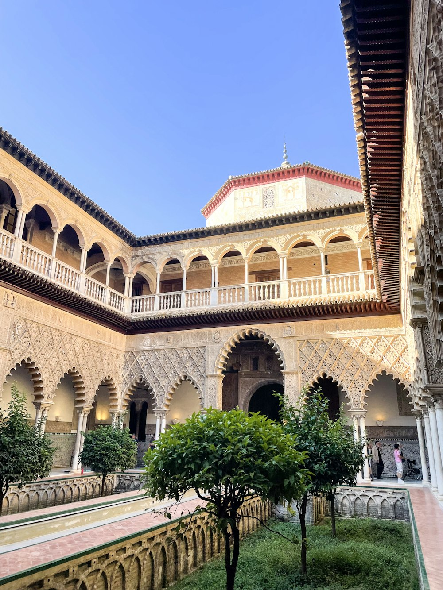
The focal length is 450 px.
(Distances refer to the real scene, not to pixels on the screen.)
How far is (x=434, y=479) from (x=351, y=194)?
12.4 m

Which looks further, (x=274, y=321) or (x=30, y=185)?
(x=274, y=321)

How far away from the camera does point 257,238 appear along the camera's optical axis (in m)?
13.0

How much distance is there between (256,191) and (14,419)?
1289 cm

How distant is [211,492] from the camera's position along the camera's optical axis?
3.54 metres

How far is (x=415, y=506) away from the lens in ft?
21.9

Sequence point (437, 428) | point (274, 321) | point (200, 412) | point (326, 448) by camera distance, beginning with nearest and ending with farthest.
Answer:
1. point (200, 412)
2. point (326, 448)
3. point (437, 428)
4. point (274, 321)

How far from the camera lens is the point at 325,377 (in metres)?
13.0

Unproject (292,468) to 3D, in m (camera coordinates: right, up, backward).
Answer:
(0.58, -1.41, -3.66)

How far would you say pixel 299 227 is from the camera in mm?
12578

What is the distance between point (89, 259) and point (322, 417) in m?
10.9

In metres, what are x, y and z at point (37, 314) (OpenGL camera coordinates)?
(-4.17, -0.44, -10.24)

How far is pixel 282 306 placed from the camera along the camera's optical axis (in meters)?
11.6

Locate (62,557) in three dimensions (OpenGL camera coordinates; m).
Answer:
(-1.16, -1.92, -3.30)

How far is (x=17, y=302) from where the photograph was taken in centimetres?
973

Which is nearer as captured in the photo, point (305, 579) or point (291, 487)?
point (291, 487)

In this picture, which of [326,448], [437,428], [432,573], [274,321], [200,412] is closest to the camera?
[432,573]

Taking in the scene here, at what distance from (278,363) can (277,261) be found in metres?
3.22

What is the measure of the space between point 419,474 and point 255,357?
5550 mm

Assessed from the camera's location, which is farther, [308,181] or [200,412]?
[308,181]

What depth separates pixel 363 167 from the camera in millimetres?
5727

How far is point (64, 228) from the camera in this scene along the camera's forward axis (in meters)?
12.7

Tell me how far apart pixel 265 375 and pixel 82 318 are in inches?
233
